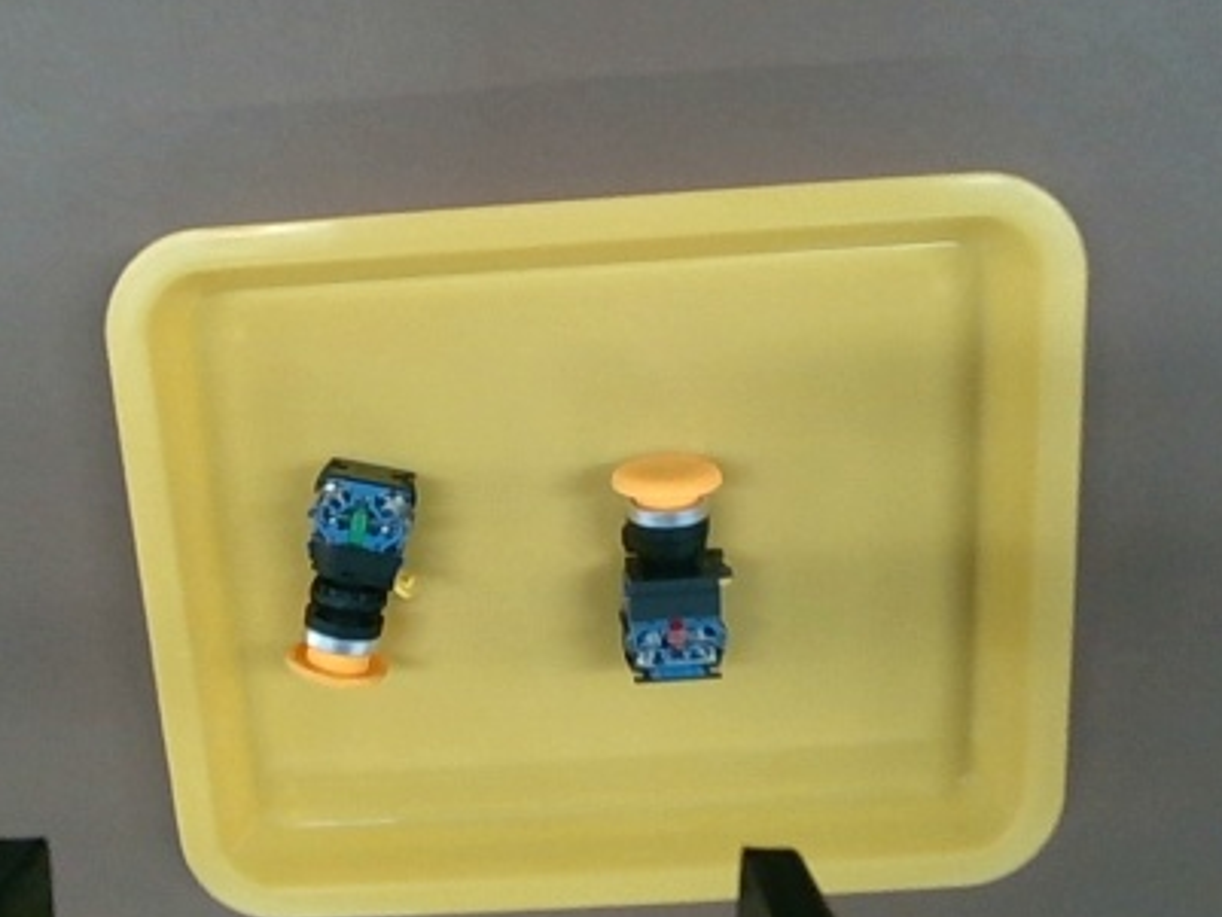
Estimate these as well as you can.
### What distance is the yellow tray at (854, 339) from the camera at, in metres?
0.426 metres.

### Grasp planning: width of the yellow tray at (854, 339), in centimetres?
33.1 centimetres.

